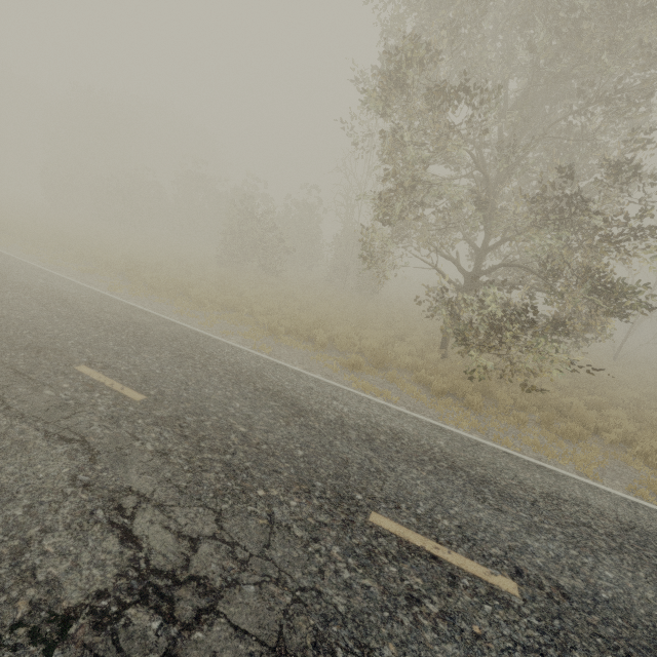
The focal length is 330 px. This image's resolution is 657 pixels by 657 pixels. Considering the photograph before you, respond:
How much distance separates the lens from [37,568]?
2.91m

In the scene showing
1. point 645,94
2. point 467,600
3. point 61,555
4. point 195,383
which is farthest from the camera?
point 645,94

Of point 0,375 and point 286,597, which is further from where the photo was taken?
point 0,375

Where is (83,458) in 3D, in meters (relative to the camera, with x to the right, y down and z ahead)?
(-3.07, 1.63, 4.12)

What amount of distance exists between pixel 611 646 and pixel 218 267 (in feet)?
68.9

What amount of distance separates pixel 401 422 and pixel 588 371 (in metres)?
4.88

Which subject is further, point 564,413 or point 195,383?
point 564,413

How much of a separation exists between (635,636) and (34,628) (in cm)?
570

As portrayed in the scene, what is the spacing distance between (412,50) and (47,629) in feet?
34.3

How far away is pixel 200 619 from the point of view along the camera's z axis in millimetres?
2807

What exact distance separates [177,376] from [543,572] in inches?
257

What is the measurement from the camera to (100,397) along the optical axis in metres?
5.33

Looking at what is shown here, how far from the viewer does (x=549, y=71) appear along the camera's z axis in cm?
932

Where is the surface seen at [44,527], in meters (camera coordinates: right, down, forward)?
(-2.81, 1.97, 3.25)

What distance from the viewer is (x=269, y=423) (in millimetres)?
5719

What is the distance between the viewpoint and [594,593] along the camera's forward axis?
389 cm

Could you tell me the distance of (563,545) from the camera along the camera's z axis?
4.53 meters

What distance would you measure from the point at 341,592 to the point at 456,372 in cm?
874

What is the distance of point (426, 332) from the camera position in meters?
16.2

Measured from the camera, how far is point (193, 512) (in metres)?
3.73

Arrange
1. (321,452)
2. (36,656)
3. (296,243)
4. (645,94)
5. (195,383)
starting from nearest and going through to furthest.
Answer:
(36,656)
(321,452)
(195,383)
(645,94)
(296,243)

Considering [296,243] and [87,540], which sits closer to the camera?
[87,540]
